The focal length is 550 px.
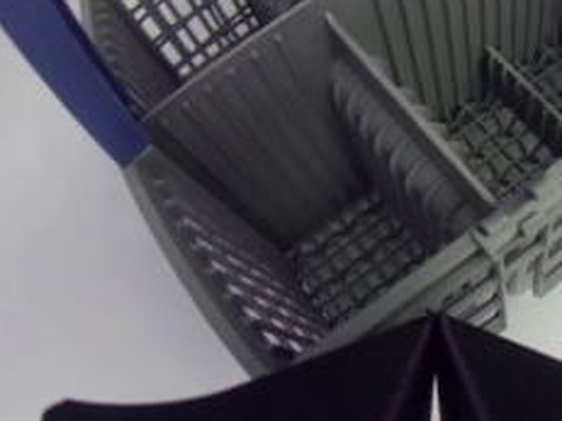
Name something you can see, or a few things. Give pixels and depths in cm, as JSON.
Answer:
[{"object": "basket", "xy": [414, 40], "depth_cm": 17.7}]

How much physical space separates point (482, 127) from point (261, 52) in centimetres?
10.5

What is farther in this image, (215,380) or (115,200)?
(115,200)

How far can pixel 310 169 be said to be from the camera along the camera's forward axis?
7.75 inches

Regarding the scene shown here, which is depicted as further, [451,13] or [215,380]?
[215,380]

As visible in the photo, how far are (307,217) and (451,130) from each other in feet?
0.225

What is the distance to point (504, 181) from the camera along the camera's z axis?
205 millimetres

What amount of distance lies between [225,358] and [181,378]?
0.079 feet

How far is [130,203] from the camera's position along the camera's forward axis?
0.929ft

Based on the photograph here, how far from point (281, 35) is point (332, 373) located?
111 mm

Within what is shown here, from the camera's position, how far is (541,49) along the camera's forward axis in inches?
8.39

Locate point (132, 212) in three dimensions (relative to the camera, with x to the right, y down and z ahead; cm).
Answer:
(-7.7, 0.2, 28.0)

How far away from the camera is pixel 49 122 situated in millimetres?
332

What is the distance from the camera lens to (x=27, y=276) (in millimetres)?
294

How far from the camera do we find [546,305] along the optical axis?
0.636 ft

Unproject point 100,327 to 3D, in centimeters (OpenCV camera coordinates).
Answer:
(-9.2, 5.7, 26.4)

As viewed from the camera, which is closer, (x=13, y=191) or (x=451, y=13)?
(x=451, y=13)

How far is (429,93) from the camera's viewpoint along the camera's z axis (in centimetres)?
20.0
